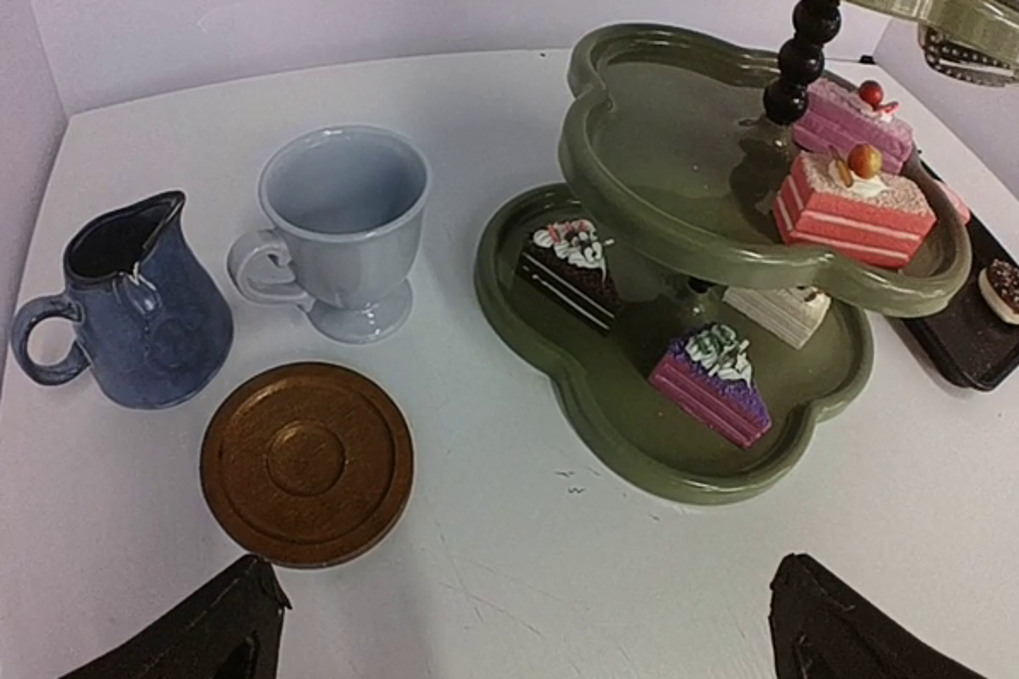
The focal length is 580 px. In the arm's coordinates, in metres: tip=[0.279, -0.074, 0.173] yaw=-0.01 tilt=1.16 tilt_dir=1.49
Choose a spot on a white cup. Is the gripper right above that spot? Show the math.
White cup: pixel (343, 191)
Going straight down, the gripper lands at: (465, 665)
Offset right in the picture ≈ -0.089 m
Offset up in the picture ≈ 0.229 m
Picture right, in the arm's axes = (cos(yaw), sin(yaw)) = (cos(-0.01), sin(-0.01)) = (1.000, -0.010)
Picture up, in the arm's axes = (-sin(yaw), cos(yaw)) = (0.010, 1.000)
Move = offset right × picture right + offset up × picture up = -0.089 × (1.000, -0.010) + 0.229 × (0.010, 1.000) = (-0.087, 0.230) m
Goal = tip + move = (0.279, -0.074) + (-0.087, 0.230) = (0.192, 0.156) m
Length of the move = √((-0.087)² + 0.230²) = 0.246 m
Lined up (within 0.02 m)? 0.246 ≥ 0.02, so no
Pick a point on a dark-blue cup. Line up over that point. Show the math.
Dark-blue cup: pixel (149, 314)
Going straight down, the gripper lands at: (465, 665)
Offset right in the picture ≈ -0.171 m
Offset up in the picture ≈ 0.132 m
Picture right, in the arm's axes = (cos(yaw), sin(yaw)) = (cos(-0.01), sin(-0.01)) = (1.000, -0.010)
Picture up, in the arm's axes = (-sin(yaw), cos(yaw)) = (0.010, 1.000)
Move = offset right × picture right + offset up × picture up = -0.171 × (1.000, -0.010) + 0.132 × (0.010, 1.000) = (-0.170, 0.134) m
Goal = tip + move = (0.279, -0.074) + (-0.170, 0.134) = (0.109, 0.060) m
Length of the move = √((-0.170)² + 0.134²) = 0.216 m
Lined up before moving (within 0.02 m)? 0.216 ≥ 0.02, so no
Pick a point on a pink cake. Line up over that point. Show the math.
Pink cake: pixel (840, 120)
Going straight down, the gripper lands at: (465, 665)
Offset right in the picture ≈ 0.161 m
Offset up in the picture ≈ 0.217 m
Picture right, in the arm's axes = (cos(yaw), sin(yaw)) = (cos(-0.01), sin(-0.01)) = (1.000, -0.010)
Picture up, in the arm's axes = (-sin(yaw), cos(yaw)) = (0.010, 1.000)
Move = offset right × picture right + offset up × picture up = 0.161 × (1.000, -0.010) + 0.217 × (0.010, 1.000) = (0.163, 0.215) m
Goal = tip + move = (0.279, -0.074) + (0.163, 0.215) = (0.442, 0.141) m
Length of the move = √(0.163² + 0.215²) = 0.270 m
Lined up before moving (within 0.02 m)? 0.270 ≥ 0.02, so no
